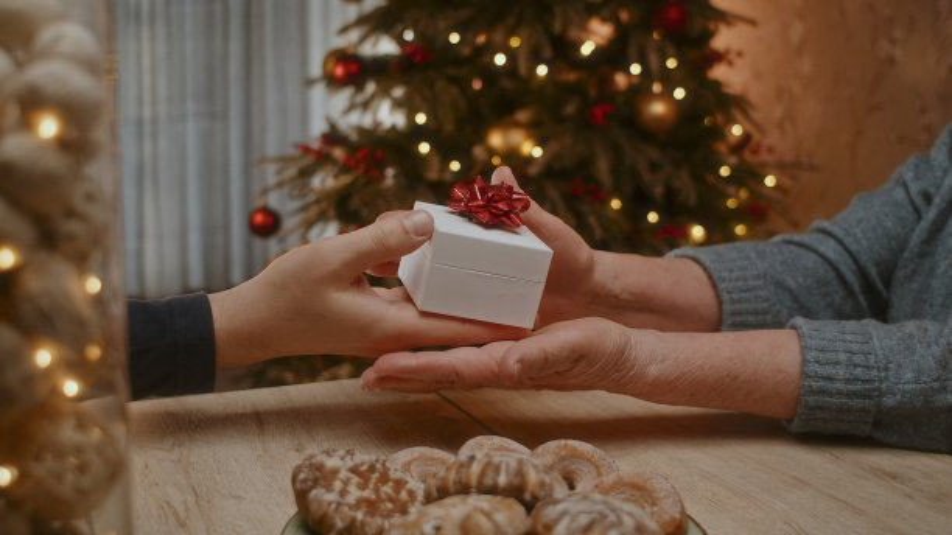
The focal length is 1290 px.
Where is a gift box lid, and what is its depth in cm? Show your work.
Location: (486, 246)
Edge pixels: (414, 209), (548, 266)
Size in pixels = sqrt((548 - 414)^2 + (266 - 209)^2) = 146 px
Physical size ≈ 10.7 cm
Distance from the camera = focal length * physical size / size in pixels = 1290 * 10.7 / 146 = 94.5 cm
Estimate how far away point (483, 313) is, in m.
0.97
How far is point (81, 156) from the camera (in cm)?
57.7
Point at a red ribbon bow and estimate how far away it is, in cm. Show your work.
Location: (489, 202)
Edge pixels: (450, 193), (528, 209)
Size in pixels = sqrt((528 - 450)^2 + (209 - 193)^2) = 80 px
Physical size ≈ 6.0 cm
Distance from the camera = focal length * physical size / size in pixels = 1290 * 6.0 / 80 = 96.8 cm
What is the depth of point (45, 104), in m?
0.56
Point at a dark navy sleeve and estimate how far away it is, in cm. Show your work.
Location: (171, 346)
Edge pixels: (165, 394), (179, 296)
Size in pixels = sqrt((179 - 165)^2 + (394 - 296)^2) = 99 px
Physical size ≈ 7.3 cm
Distance from the camera = focal length * physical size / size in pixels = 1290 * 7.3 / 99 = 95.1 cm
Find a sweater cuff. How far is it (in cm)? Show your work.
Location: (836, 378)
Edge pixels: (834, 322), (839, 433)
Size in pixels = sqrt((839 - 834)^2 + (433 - 322)^2) = 111 px
Physical size ≈ 8.0 cm
Distance from the camera = focal length * physical size / size in pixels = 1290 * 8.0 / 111 = 93.0 cm
